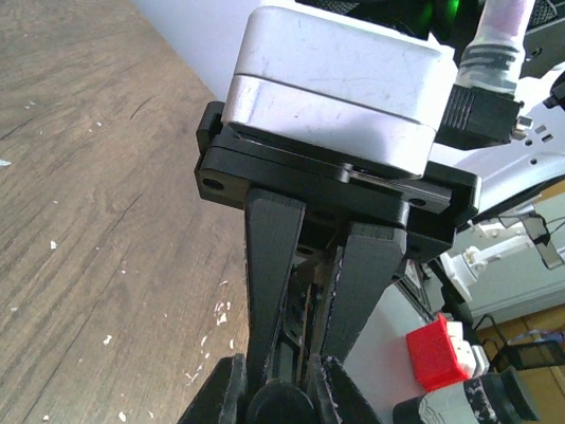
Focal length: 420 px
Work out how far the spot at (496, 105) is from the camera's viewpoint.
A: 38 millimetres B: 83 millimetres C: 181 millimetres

B: 83 millimetres

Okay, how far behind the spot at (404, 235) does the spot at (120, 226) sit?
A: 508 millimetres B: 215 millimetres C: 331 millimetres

B: 215 millimetres

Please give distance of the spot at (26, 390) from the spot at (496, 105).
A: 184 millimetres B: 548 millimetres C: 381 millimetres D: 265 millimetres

D: 265 millimetres

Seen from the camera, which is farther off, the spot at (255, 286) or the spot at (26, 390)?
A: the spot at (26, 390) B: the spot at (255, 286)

A: the spot at (26, 390)

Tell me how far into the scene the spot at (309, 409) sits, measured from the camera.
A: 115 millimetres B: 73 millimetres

B: 73 millimetres

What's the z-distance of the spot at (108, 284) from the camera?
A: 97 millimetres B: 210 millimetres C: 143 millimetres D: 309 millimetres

D: 309 millimetres

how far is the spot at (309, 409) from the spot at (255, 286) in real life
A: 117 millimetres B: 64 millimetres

B: 64 millimetres

